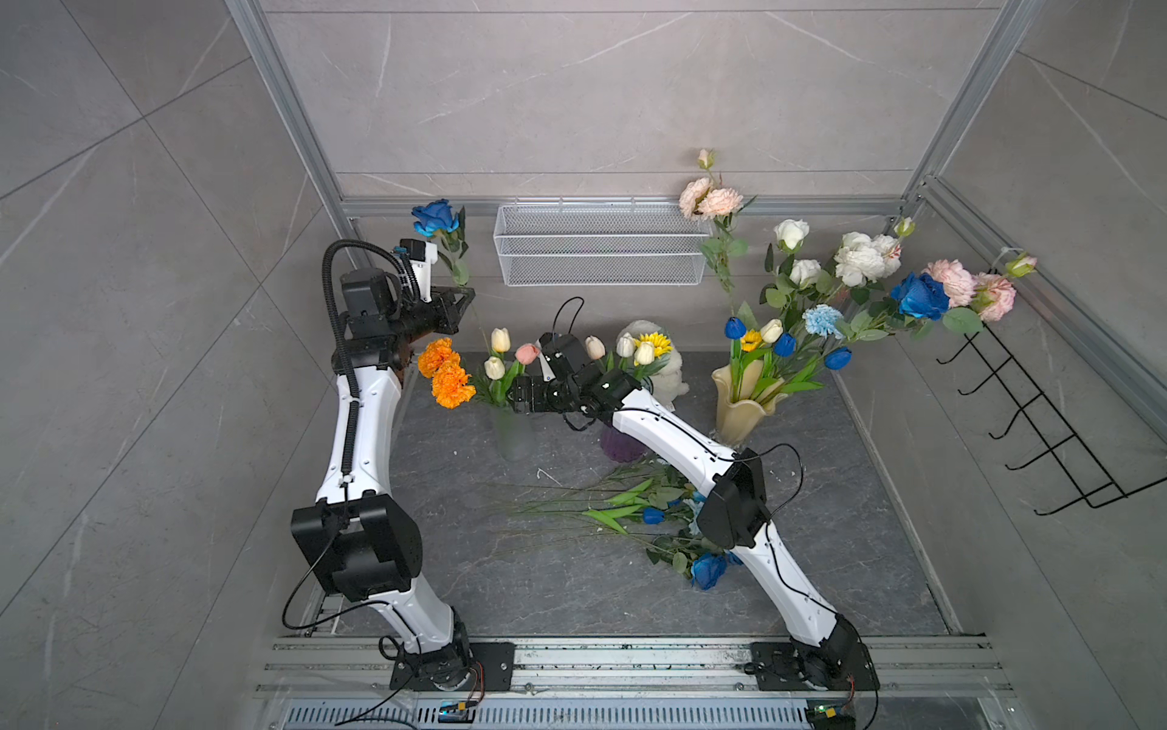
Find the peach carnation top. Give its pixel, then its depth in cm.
(698, 198), 82.2 cm
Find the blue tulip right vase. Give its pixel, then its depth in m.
(839, 359), 0.751 m
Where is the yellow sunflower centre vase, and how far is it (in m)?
(662, 345), 0.851 m
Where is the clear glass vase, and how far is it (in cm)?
(516, 434), 104.4 cm
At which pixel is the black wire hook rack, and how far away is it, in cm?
(1096, 488), 59.0 cm
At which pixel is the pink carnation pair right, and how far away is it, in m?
(992, 297), 0.666 m
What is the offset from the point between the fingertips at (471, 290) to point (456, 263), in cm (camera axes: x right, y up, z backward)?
-1.3, 3.6, 4.3
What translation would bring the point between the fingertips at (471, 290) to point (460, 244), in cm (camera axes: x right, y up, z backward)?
-0.5, 6.3, 5.2
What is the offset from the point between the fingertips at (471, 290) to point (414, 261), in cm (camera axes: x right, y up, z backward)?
-5.4, 1.8, 11.5
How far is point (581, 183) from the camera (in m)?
0.912
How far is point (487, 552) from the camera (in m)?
0.883
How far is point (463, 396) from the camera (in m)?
0.713
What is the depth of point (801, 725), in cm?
70.5
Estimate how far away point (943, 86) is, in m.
0.786
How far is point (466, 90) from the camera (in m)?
0.783
